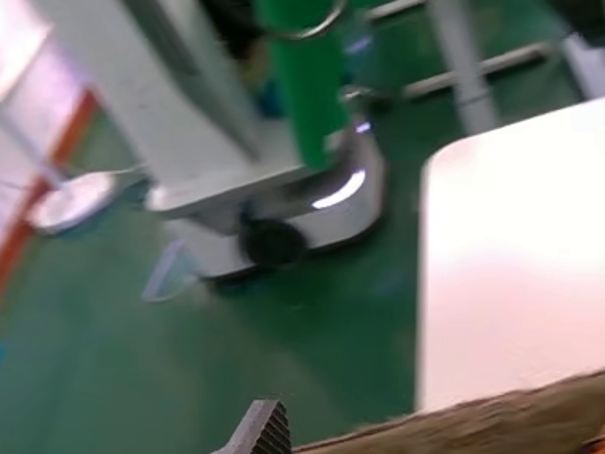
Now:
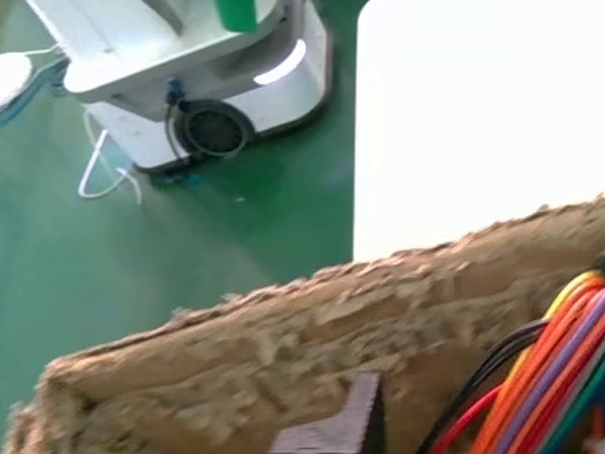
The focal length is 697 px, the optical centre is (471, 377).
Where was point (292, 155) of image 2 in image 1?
[342, 270]
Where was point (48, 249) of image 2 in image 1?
[114, 347]
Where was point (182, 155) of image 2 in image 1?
[244, 266]
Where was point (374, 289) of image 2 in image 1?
[495, 415]
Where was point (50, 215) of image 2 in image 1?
[118, 317]
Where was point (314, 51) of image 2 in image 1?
[370, 182]
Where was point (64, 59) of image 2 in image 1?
[143, 179]
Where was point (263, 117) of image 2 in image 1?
[318, 235]
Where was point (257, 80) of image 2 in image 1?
[316, 204]
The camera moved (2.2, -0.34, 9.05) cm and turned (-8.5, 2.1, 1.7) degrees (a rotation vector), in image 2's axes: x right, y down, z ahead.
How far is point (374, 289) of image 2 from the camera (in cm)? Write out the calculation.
In image 1: (495, 415)
Lens distortion: small
Corrected for the turn = (495, 415) rotated by (8.5, -2.1, -1.7) degrees = (469, 311)
Parallax in x = 469 - 374 = 95 px
Pixels from centre = 469 - 471 = -2 px
Depth = (focal length * move right - pixels from centre * move ahead) / parallax = (697 * 2.2 - (-2) * 9.05) / 95 = (1533.4 - (-18.1)) / 95 = 1551.5 / 95 = 16.3 cm
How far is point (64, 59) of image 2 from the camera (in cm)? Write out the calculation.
In image 1: (143, 179)
Lens distortion: small
Corrected for the turn = (143, 179) rotated by (8.5, -2.1, -1.7) degrees = (84, 68)
Parallax in x = 84 - 64 = 20 px
Pixels from centre = 84 - 471 = -387 px
Depth = (focal length * move right - pixels from centre * move ahead) / parallax = (697 * 2.2 - (-387) * 9.05) / 20 = (1533.4 - (-3502.35)) / 20 = 5035.75 / 20 = 251.8 cm
